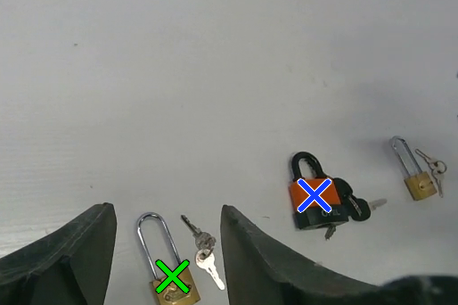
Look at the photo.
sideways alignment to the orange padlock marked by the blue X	12.3 cm to the right.
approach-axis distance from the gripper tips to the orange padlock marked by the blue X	9.6 cm.
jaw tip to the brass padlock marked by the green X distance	11.7 cm.
